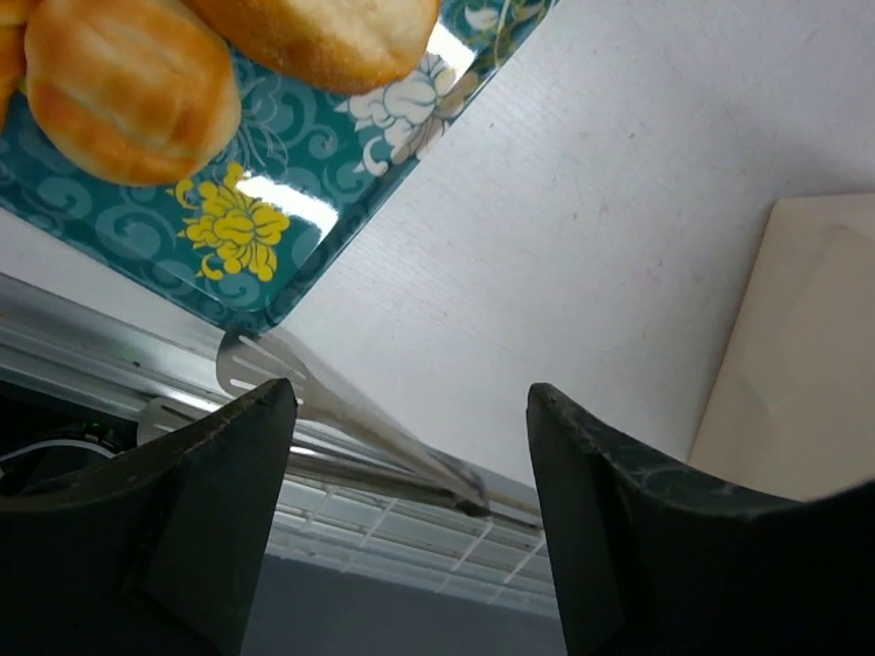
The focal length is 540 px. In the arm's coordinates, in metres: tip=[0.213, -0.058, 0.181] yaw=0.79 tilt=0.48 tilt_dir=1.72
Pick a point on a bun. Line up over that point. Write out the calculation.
Bun: at (131, 85)
Where the gripper would land: (327, 220)
Error right in the picture ≈ -0.072 m
Error up in the picture ≈ 0.072 m
Picture right, in the arm's axes = (cos(yaw), sin(yaw)) = (cos(0.79), sin(0.79)) = (0.704, 0.710)
Picture up, in the arm's axes = (-sin(yaw), cos(yaw)) = (-0.710, 0.704)
Move = error right · picture right + error up · picture up = -0.072 · (0.704, 0.710) + 0.072 · (-0.710, 0.704) = (-0.102, 0.000) m
Target = tip + move = (0.213, -0.058) + (-0.102, 0.000) = (0.111, -0.058) m
Length of the move = √((-0.102)² + 0.000²) = 0.102 m
Lined up before the move (within 0.02 m)? 0.102 ≥ 0.02, so no
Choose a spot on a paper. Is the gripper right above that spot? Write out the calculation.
Paper: at (788, 424)
Where the gripper would land: (327, 220)
Error right in the picture ≈ 0.289 m
Error up in the picture ≈ -0.143 m
Picture right, in the arm's axes = (cos(yaw), sin(yaw)) = (cos(0.79), sin(0.79)) = (0.704, 0.710)
Picture up, in the arm's axes = (-sin(yaw), cos(yaw)) = (-0.710, 0.704)
Move = error right · picture right + error up · picture up = 0.289 · (0.704, 0.710) + (-0.143) · (-0.710, 0.704) = (0.305, 0.105) m
Target = tip + move = (0.213, -0.058) + (0.305, 0.105) = (0.518, 0.047) m
Length of the move = √(0.305² + 0.105²) = 0.323 m
Lined up (within 0.02 m)? 0.323 ≥ 0.02, so no
